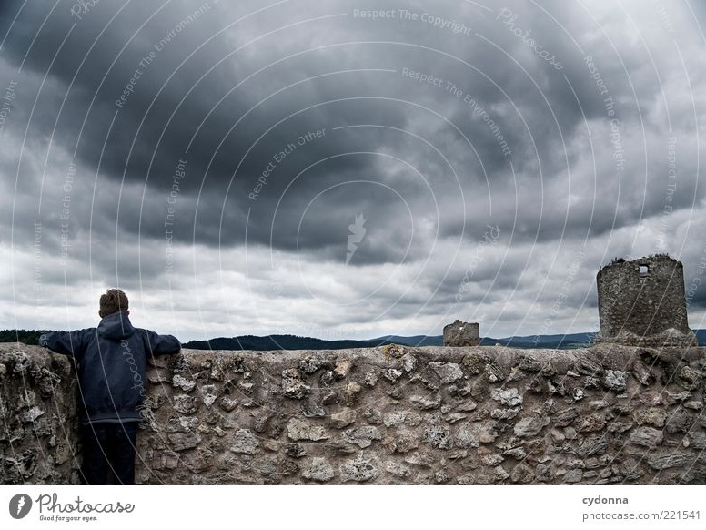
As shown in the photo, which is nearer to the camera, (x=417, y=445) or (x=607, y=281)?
(x=417, y=445)

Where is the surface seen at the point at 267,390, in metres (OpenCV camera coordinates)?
(-0.79, 1.16, 4.44)

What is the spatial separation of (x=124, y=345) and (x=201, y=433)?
41.1 inches

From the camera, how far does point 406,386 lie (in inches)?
178

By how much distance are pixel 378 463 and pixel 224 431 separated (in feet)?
4.74

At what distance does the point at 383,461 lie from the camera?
14.5 feet

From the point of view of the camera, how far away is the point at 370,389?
14.8 ft

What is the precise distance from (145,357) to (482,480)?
330cm

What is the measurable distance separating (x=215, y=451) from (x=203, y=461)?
13 centimetres

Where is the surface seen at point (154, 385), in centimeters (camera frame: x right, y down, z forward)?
(-181, 110, 437)

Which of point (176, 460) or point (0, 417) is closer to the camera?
point (0, 417)

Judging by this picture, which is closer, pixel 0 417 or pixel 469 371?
pixel 0 417

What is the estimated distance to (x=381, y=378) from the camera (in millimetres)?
4526

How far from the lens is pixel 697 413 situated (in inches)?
187

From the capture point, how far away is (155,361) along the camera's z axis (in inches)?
174

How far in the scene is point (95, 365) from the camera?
13.8ft

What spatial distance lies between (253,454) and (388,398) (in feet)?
4.35

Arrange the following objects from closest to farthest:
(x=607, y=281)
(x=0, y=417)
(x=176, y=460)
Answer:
1. (x=0, y=417)
2. (x=176, y=460)
3. (x=607, y=281)

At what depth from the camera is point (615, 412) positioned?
4662 mm

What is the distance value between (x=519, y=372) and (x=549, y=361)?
34 cm

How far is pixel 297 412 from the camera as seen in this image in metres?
4.42

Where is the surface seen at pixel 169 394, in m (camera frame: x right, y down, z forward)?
(-1.67, 1.18, 4.39)

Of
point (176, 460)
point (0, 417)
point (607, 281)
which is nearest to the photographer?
point (0, 417)
